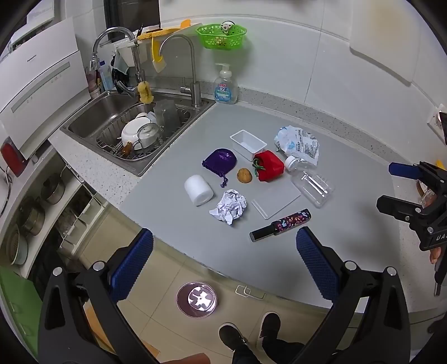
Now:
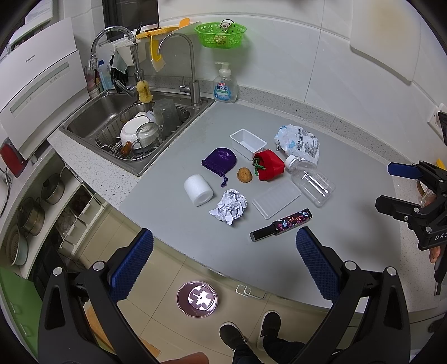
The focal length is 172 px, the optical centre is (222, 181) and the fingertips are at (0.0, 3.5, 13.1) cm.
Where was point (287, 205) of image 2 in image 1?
[286, 205]
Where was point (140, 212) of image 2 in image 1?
[140, 211]
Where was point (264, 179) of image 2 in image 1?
[264, 179]
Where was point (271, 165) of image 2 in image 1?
[271, 166]
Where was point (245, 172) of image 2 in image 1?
[244, 172]
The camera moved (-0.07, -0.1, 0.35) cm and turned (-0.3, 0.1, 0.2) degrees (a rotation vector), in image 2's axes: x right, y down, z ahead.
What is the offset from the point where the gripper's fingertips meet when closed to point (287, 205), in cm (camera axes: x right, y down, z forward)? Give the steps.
Match in image 1: (286, 205)
Lens distortion: small
With the camera's turn undone = (286, 205) rotated by (0.3, -0.1, -0.2) degrees = (286, 204)
Parallax in x = 286 - 287 = -1 px, too small to triangulate
Depth ≈ 33.4 cm
Right of the camera ≈ 13.3 cm
Down from the camera ≈ 4.9 cm
From the fingertips = (right, down, depth) - fingertips = (13.3, 4.9, 33.4) - (0.0, 3.5, 13.1) = (13.3, 1.4, 20.3) cm
Between the fingers? no
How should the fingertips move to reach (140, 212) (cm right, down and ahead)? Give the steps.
Match in image 1: (140, 211)
Lens distortion: small
With the camera's turn undone = (140, 211) rotated by (0.3, -0.1, -0.2) degrees = (140, 210)
Parallax in y = 210 - 212 = -2 px, too small to triangulate
Depth ≈ 32.1 cm
Right of the camera ≈ -17.0 cm
Down from the camera ≈ 6.3 cm
From the fingertips = (right, down, depth) - fingertips = (-17.0, 6.3, 32.1) - (0.0, 3.5, 13.1) = (-17.0, 2.8, 19.0) cm
Between the fingers? no
